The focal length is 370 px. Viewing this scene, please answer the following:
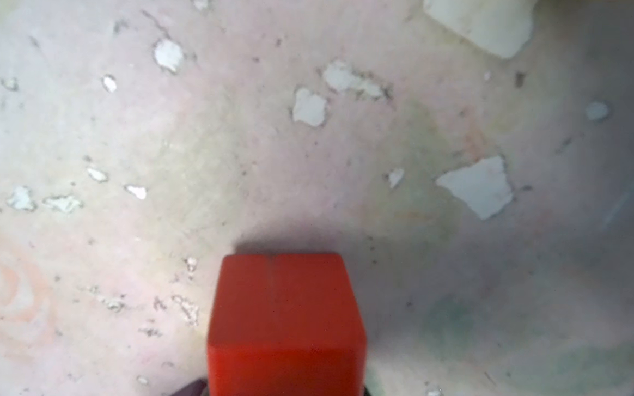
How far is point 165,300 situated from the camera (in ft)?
0.322

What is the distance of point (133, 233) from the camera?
0.089 metres

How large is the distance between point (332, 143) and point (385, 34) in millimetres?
23

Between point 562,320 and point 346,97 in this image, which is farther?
point 562,320

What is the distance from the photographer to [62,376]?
110 millimetres

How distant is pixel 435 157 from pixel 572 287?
0.049 meters

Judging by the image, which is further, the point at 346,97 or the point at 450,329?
the point at 450,329

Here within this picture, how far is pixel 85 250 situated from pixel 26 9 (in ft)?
0.178

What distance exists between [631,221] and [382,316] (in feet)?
0.194

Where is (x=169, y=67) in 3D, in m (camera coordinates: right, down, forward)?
(-0.031, -0.025, 0.073)

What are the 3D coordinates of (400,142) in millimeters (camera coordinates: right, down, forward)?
(17, -11, 82)

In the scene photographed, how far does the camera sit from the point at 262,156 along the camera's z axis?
82 mm

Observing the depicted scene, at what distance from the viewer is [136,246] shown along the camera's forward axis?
0.091 meters

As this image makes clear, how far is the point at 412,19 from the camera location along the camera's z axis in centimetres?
7.2

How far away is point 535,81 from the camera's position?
0.254 feet

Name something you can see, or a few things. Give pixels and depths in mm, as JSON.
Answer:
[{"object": "red brick", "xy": [282, 333], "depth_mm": 69}]

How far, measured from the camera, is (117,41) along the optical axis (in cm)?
7.0
